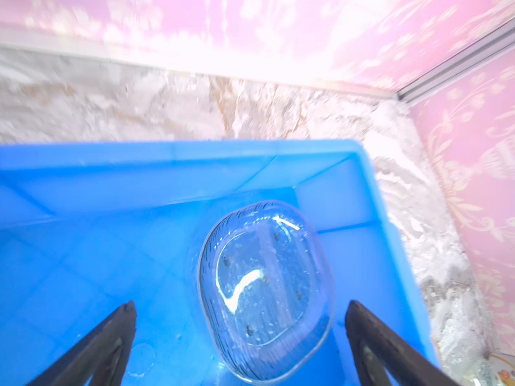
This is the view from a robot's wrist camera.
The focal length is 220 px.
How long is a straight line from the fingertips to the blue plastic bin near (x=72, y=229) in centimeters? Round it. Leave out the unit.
15
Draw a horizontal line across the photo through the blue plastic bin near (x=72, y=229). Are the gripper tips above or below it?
below
